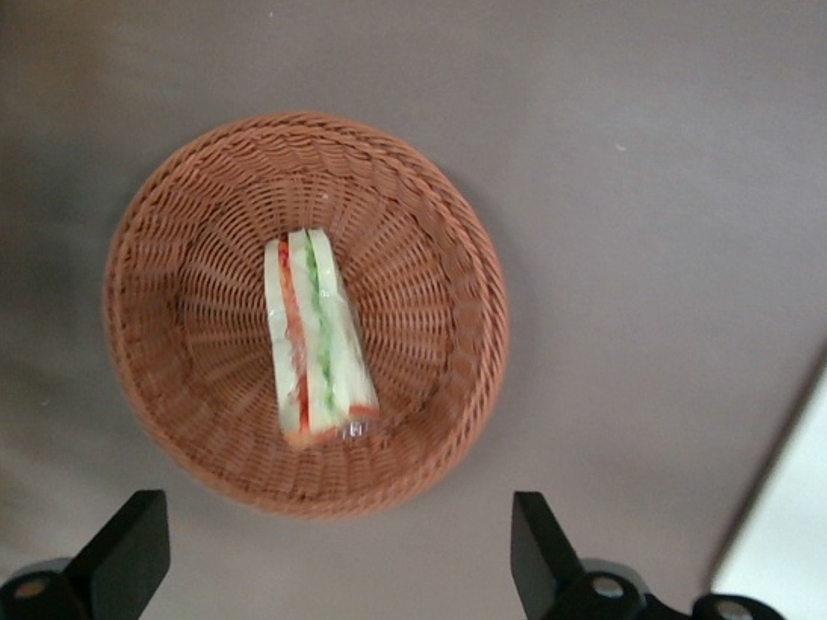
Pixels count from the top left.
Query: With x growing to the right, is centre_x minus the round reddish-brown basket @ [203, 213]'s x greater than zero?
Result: Yes.
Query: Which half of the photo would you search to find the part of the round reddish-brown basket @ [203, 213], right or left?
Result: Left.
